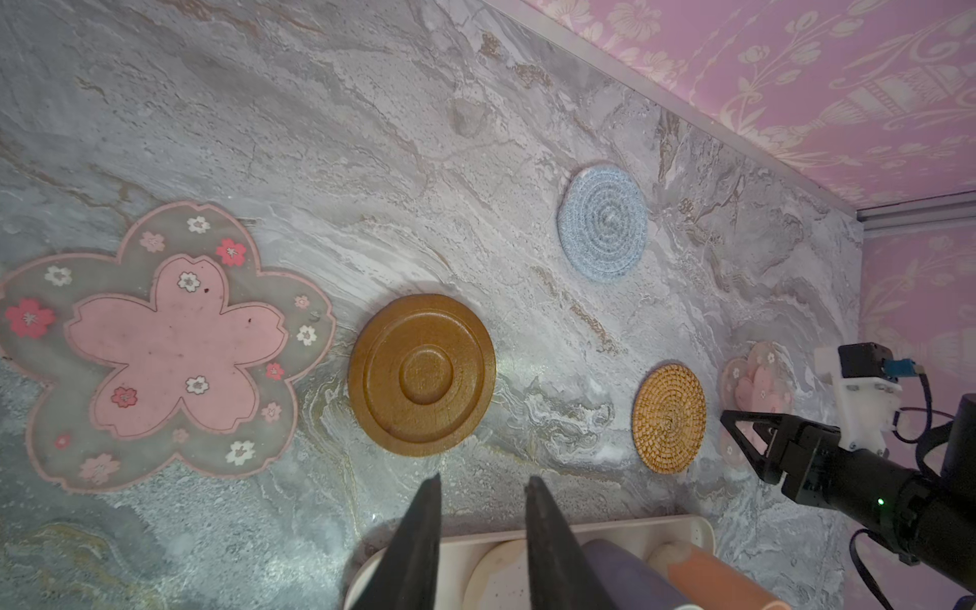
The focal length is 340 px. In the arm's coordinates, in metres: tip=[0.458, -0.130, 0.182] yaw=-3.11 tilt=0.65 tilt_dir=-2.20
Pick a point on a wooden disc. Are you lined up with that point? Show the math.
Wooden disc: at (422, 365)
Spot straight below the gripper: (384, 385)
Offset right in the picture ≈ 0.027 m
Offset up in the picture ≈ 0.011 m
Picture right, in the arm's axes = (cos(yaw), sin(yaw)) = (cos(-3.11), sin(-3.11)) = (-1.000, -0.032)
Picture up, in the arm's axes = (-sin(yaw), cos(yaw)) = (0.032, -1.000)
Move = offset right × picture right + offset up × picture up = 0.027 × (-1.000, -0.032) + 0.011 × (0.032, -1.000) = (-0.027, -0.012) m
Target = tip + move = (0.458, -0.130) + (-0.027, -0.012) = (0.431, -0.142) m
Distance to move = √((-0.027)² + (-0.012)²) = 0.030 m
Lined up (within 0.02 m)? 0.030 ≥ 0.02, so no
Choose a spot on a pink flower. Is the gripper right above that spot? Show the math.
Pink flower: at (232, 250)
Spot straight below the gripper: (384, 385)
Offset right in the picture ≈ -0.089 m
Offset up in the picture ≈ 0.083 m
Picture right, in the arm's axes = (cos(yaw), sin(yaw)) = (cos(-3.11), sin(-3.11)) = (-1.000, -0.032)
Picture up, in the arm's axes = (-sin(yaw), cos(yaw)) = (0.032, -1.000)
Move = offset right × picture right + offset up × picture up = -0.089 × (-1.000, -0.032) + 0.083 × (0.032, -1.000) = (0.092, -0.080) m
Target = tip + move = (0.458, -0.130) + (0.092, -0.080) = (0.550, -0.210) m
Distance to move = √(0.092² + (-0.080)²) = 0.122 m
Lined up (within 0.02 m)? 0.122 ≥ 0.02, so no
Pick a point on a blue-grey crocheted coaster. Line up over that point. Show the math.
Blue-grey crocheted coaster: at (601, 221)
Spot straight below the gripper: (384, 385)
Offset right in the picture ≈ 0.198 m
Offset up in the picture ≈ 0.127 m
Picture right, in the arm's axes = (cos(yaw), sin(yaw)) = (cos(-3.11), sin(-3.11)) = (-1.000, -0.032)
Picture up, in the arm's axes = (-sin(yaw), cos(yaw)) = (0.032, -1.000)
Move = offset right × picture right + offset up × picture up = 0.198 × (-1.000, -0.032) + 0.127 × (0.032, -1.000) = (-0.194, -0.133) m
Target = tip + move = (0.458, -0.130) + (-0.194, -0.133) = (0.264, -0.263) m
Distance to move = √((-0.194)² + (-0.133)²) = 0.235 m
Lined up before moving (within 0.02 m)? 0.235 ≥ 0.02, so no
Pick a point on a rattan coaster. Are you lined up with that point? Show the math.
Rattan coaster: at (669, 405)
Spot straight below the gripper: (384, 385)
Offset right in the picture ≈ 0.292 m
Offset up in the picture ≈ -0.045 m
Picture right, in the arm's axes = (cos(yaw), sin(yaw)) = (cos(-3.11), sin(-3.11)) = (-1.000, -0.032)
Picture up, in the arm's axes = (-sin(yaw), cos(yaw)) = (0.032, -1.000)
Move = offset right × picture right + offset up × picture up = 0.292 × (-1.000, -0.032) + (-0.045) × (0.032, -1.000) = (-0.293, 0.036) m
Target = tip + move = (0.458, -0.130) + (-0.293, 0.036) = (0.165, -0.094) m
Distance to move = √((-0.293)² + 0.036²) = 0.295 m
Lined up (within 0.02 m)? 0.295 ≥ 0.02, so no
